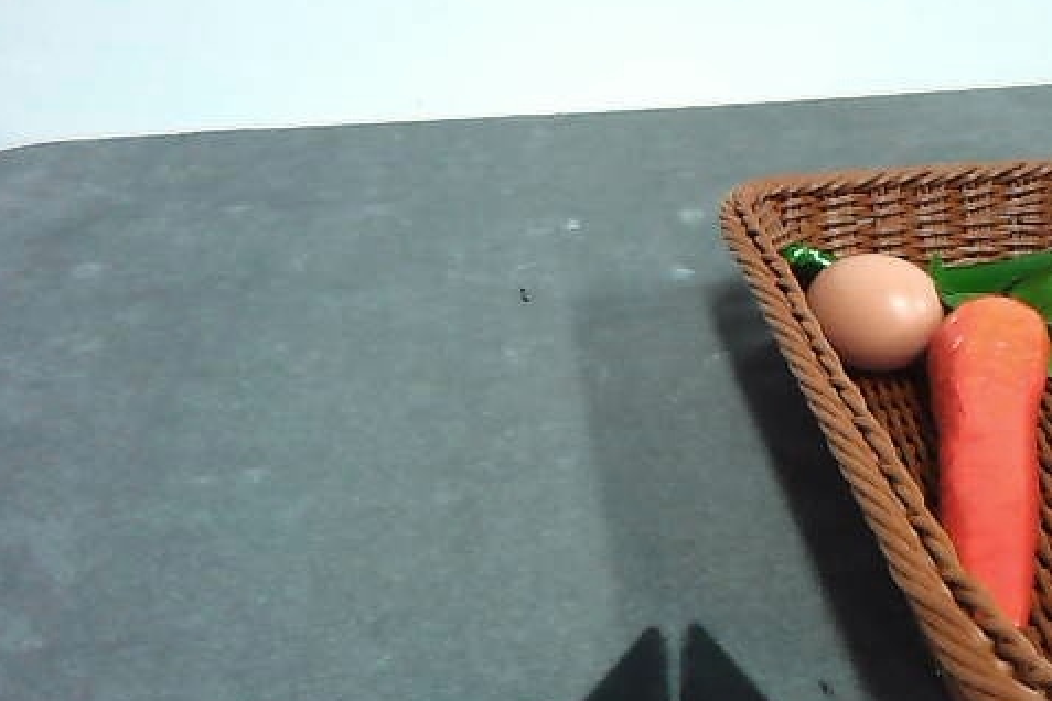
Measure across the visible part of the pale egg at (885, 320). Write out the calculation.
Physical span ≈ 4.6 cm
Opposite edges: (851, 257), (909, 363)
Span in pixels = √((909 - 851)² + (363 - 257)²) = 121 px
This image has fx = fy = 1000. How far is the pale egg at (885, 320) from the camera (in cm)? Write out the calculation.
Depth = focal length · physical span / span in pixels = 1000 · 4.6 / 121 = 38.0 cm
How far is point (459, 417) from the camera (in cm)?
38.4
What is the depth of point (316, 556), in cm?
31.7
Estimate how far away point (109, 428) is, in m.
0.38
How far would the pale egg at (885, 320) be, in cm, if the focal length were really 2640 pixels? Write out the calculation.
Depth = focal length · physical span / span in pixels = 2640 · 4.6 / 121 = 100.4 cm
